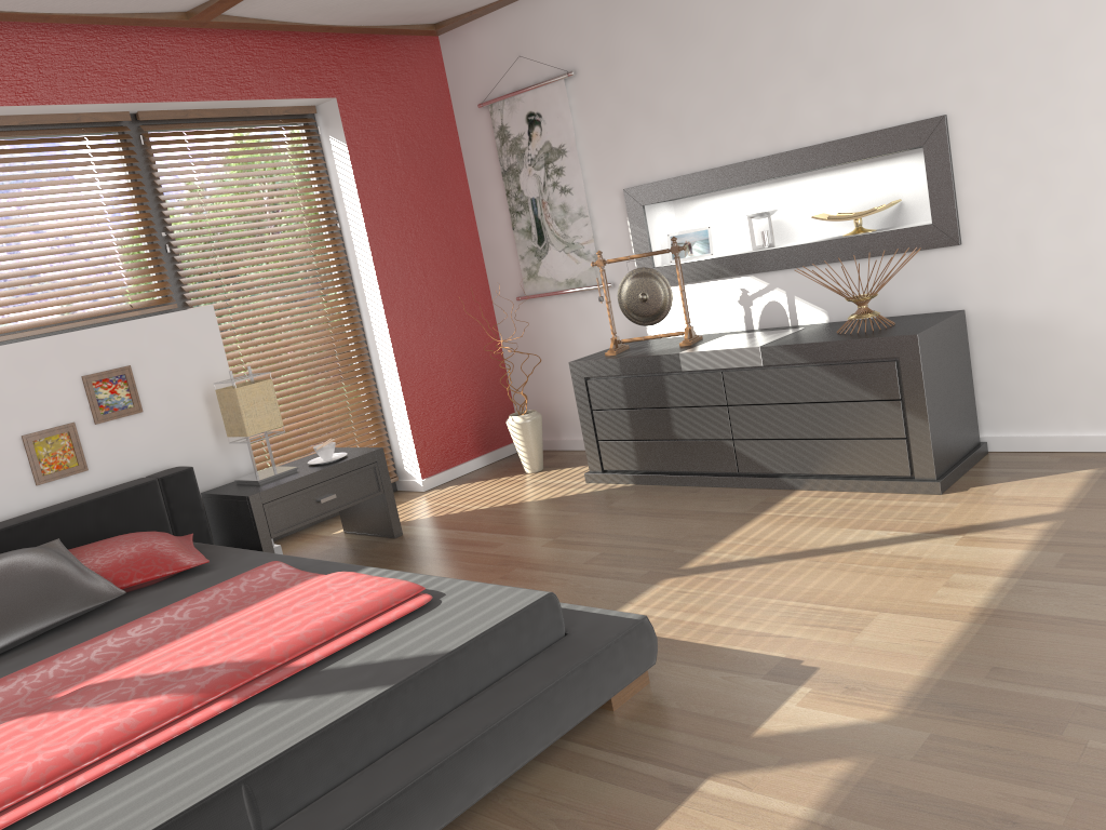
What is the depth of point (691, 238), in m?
4.773
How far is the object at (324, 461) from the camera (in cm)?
431.5
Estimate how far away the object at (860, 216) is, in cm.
421.9
